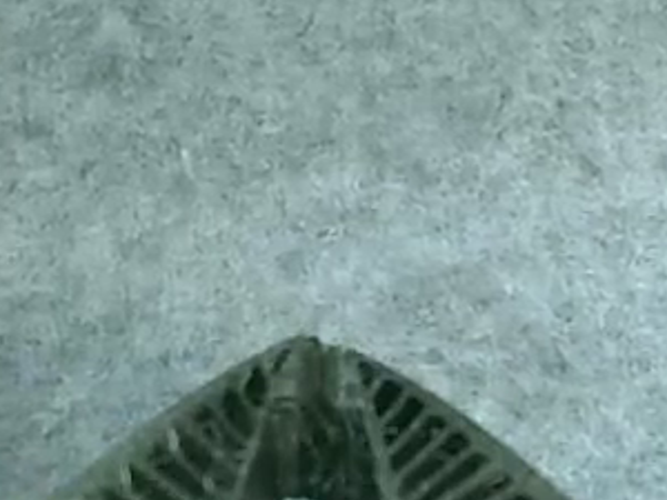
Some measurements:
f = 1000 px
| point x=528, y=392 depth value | 0.19 metres |
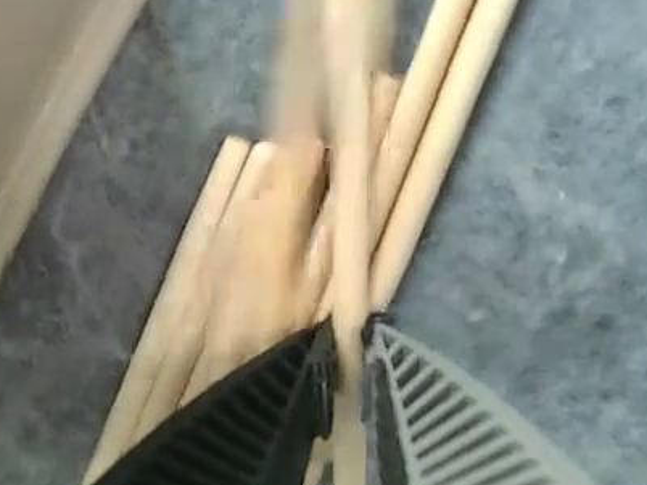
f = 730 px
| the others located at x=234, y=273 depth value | 0.13 metres |
